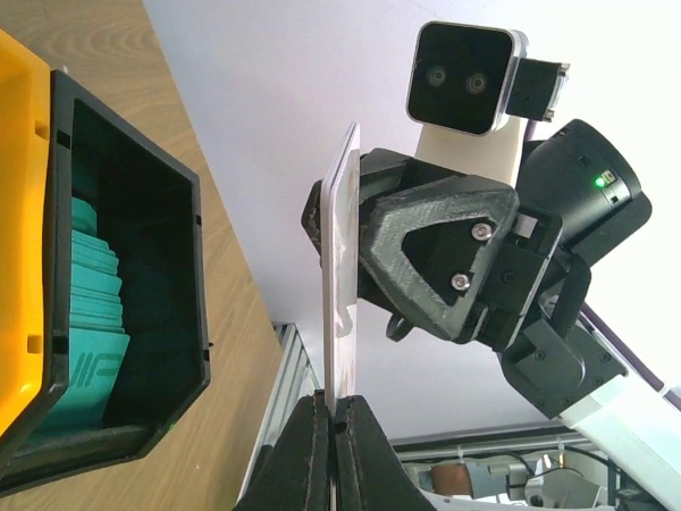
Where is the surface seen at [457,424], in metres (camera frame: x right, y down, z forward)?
(0.195, 0.280, 0.736)

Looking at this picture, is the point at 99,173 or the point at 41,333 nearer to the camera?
the point at 41,333

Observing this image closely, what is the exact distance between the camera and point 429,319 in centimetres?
16.4

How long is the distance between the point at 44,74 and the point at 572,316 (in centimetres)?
29.0

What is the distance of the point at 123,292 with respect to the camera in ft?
0.941

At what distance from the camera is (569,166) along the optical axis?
241mm

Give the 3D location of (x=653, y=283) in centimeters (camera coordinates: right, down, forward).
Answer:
(39.9, 3.5, 57.0)

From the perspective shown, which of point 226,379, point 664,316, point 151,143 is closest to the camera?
point 151,143

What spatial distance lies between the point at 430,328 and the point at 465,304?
19 millimetres

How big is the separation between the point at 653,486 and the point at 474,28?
325mm

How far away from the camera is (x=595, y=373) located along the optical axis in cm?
27.1

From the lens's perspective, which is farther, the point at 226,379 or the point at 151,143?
the point at 226,379

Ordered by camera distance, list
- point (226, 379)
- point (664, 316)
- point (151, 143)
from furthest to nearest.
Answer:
1. point (664, 316)
2. point (226, 379)
3. point (151, 143)

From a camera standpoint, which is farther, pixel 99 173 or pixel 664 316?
pixel 664 316

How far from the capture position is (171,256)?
0.943 ft

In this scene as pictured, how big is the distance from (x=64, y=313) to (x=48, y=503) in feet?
0.443

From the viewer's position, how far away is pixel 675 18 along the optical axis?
441 mm

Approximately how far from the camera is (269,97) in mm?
513

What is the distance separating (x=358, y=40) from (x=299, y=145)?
0.438ft

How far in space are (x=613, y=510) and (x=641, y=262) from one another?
31.0cm

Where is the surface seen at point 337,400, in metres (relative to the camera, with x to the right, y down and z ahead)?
(-0.001, 0.028, 0.086)

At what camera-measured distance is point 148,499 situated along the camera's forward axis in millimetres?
305

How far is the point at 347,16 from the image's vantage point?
1.544ft
